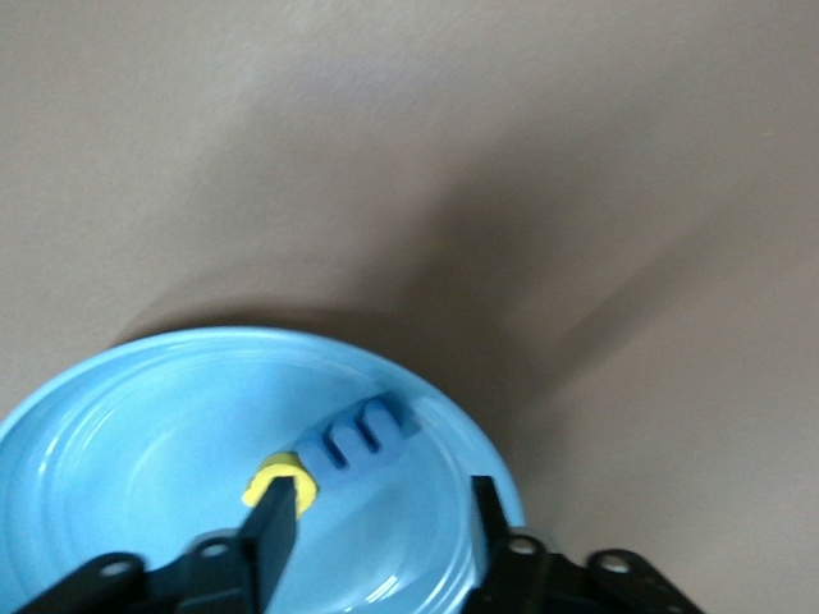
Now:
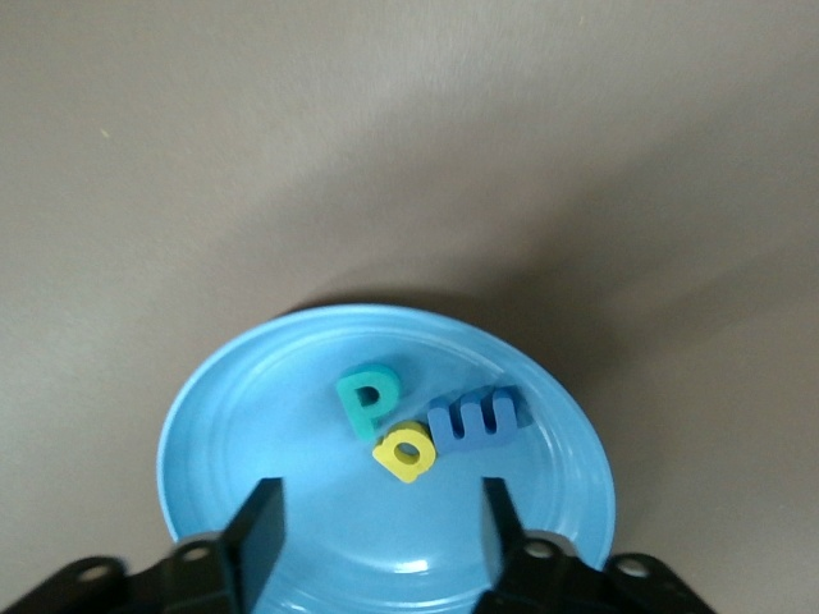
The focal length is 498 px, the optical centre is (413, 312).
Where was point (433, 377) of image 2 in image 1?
[299, 398]
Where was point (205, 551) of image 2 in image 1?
on the gripper
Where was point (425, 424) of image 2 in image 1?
[297, 455]
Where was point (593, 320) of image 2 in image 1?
[468, 310]
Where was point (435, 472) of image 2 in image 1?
[321, 507]
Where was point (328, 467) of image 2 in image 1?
[202, 518]
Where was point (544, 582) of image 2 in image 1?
on the gripper
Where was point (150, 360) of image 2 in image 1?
out of view
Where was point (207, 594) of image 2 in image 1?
on the gripper
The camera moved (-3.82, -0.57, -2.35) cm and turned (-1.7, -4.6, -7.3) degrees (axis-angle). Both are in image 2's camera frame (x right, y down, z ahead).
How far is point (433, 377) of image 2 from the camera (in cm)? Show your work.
Same point in image 1: (299, 398)
Lens distortion: small
Without the rotation = (299, 398) rotated by (1.7, 4.6, 7.3) degrees = (332, 369)
Shift in x = 332 - 433 = -101 px
Pixels from centre = 332 - 413 = -81 px
Depth = (focal length · move right - pixels from centre · move ahead) / shift = (498 · (-3.82) - (-81) · (-2.35)) / (-101) = (-1902.36 - 190.35) / (-101) = -2092.71 / (-101) = 20.7 cm
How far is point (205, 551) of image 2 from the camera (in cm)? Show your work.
Same point in image 1: it moves with the camera, so can't triangulate
Depth ≈ 11.1 cm
